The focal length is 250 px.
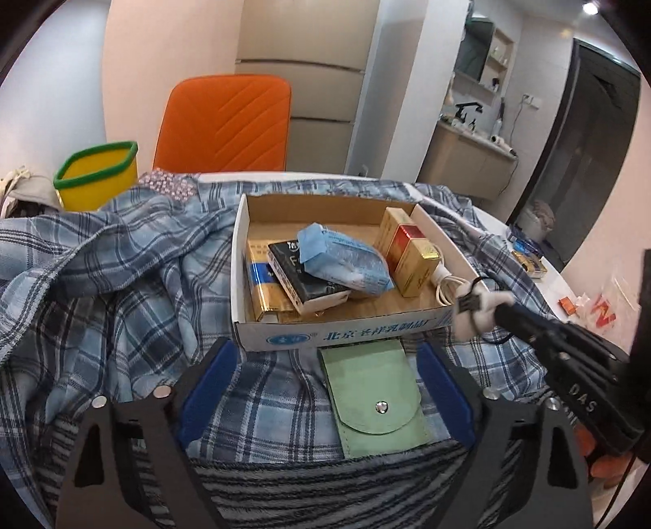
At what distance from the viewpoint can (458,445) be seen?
140 mm

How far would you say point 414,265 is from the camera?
0.229 meters

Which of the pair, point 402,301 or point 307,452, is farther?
point 402,301

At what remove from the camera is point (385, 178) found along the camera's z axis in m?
1.270

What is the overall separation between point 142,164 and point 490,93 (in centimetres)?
261.6

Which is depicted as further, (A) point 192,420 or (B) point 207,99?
(B) point 207,99

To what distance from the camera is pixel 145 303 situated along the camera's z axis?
178 mm

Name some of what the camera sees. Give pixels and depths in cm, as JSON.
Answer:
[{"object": "washbasin counter", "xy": [468, 158], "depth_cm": 123.3}, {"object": "orange chair", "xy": [226, 122], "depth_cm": 49.1}, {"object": "beige fridge", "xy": [301, 106], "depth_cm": 84.1}, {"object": "green pouch", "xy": [376, 403], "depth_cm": 15.9}]

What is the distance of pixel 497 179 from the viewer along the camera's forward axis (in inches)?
54.98

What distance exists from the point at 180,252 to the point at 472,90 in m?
2.120

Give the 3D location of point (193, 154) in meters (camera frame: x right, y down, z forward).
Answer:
(-0.333, -0.301, 0.526)

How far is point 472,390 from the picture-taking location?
68 mm

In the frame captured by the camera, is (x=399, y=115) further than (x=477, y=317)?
Yes

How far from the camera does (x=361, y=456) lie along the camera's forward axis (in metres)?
0.135

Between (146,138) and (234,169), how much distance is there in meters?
1.198

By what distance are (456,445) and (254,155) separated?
0.625m

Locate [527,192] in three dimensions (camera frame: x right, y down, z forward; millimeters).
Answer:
(1567, -612, 1381)

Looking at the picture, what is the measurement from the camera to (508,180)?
1395 millimetres
